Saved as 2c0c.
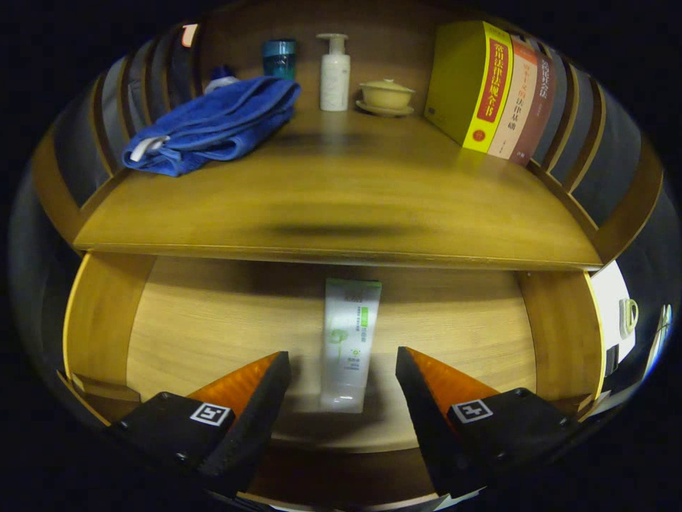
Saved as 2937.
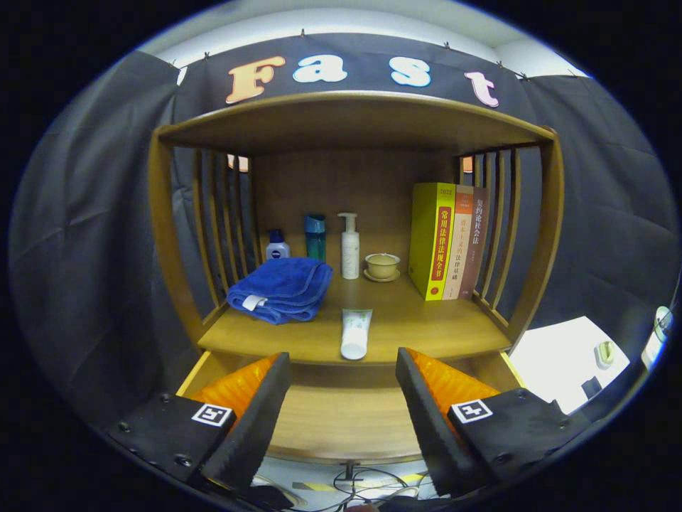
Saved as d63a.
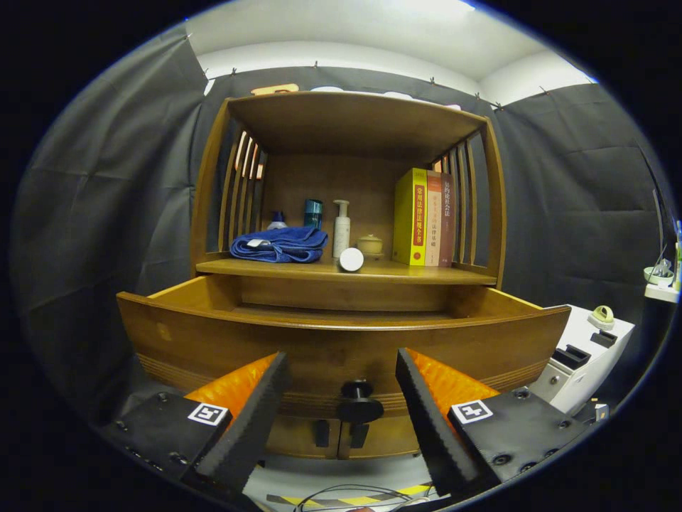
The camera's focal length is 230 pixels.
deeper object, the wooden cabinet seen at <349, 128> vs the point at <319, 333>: the wooden cabinet seen at <349, 128>
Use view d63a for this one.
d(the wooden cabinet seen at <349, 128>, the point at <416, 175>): 25.0 centimetres
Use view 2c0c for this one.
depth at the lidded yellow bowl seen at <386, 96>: 21.7 centimetres
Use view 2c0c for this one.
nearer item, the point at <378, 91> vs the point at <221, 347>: the point at <221, 347>
